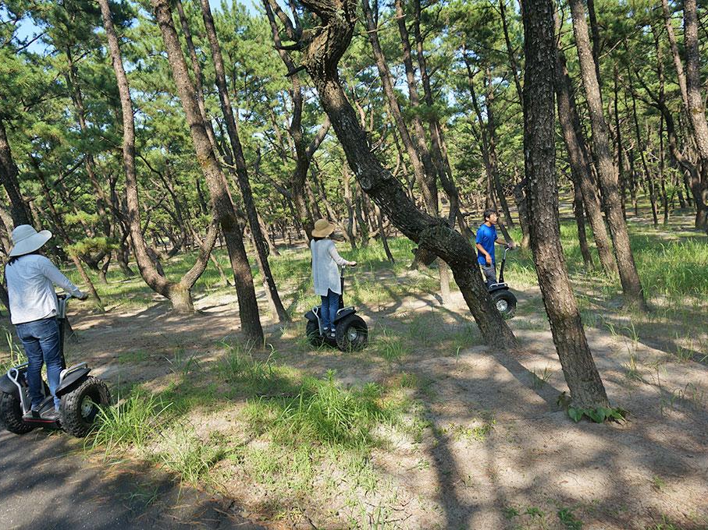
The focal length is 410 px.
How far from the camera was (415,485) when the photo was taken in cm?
302

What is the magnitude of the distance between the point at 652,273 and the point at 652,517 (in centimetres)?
766

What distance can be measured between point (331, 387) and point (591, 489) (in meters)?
2.22

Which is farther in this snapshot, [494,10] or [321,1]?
[494,10]

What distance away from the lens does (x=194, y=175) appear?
2181 centimetres

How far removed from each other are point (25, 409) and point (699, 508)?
5.36 m

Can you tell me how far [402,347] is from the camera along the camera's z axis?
6060mm

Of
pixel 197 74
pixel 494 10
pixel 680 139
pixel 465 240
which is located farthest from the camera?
pixel 680 139

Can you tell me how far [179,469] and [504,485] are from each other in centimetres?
248

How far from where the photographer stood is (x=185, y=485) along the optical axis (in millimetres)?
3105

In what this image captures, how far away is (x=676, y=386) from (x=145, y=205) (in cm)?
3976

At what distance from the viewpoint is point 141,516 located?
109 inches

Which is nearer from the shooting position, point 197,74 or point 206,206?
point 197,74

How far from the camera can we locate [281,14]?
7.39 m

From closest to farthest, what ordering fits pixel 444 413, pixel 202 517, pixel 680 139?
1. pixel 202 517
2. pixel 444 413
3. pixel 680 139

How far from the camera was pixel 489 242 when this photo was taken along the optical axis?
7.34m

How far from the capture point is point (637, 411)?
148 inches

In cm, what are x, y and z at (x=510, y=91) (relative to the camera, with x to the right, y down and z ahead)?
(850, -944, 2272)

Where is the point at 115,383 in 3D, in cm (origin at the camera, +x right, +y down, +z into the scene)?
(-304, 151, 517)

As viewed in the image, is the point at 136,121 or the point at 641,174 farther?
the point at 641,174

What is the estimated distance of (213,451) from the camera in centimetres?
337

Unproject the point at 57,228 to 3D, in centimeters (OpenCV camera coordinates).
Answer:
(-1140, -139, 1557)

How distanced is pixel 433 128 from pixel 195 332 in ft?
29.9
